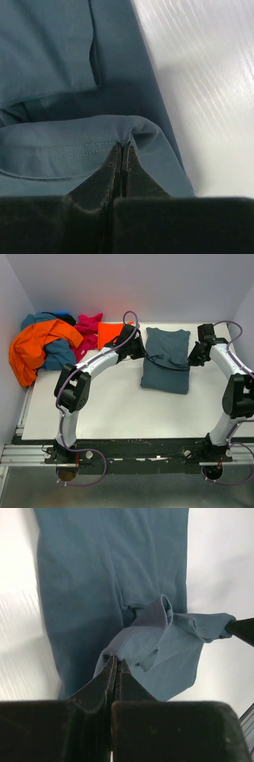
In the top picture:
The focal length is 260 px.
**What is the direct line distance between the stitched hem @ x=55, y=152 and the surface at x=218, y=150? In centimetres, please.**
approx 14.5 cm

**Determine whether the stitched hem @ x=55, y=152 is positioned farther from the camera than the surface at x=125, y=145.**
yes

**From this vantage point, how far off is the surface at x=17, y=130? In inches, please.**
7.3 in from the camera.

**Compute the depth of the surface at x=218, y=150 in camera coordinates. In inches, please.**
Approximately 9.2 in.

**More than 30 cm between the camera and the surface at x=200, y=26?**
no

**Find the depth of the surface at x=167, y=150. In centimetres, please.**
20.8 cm, roughly.

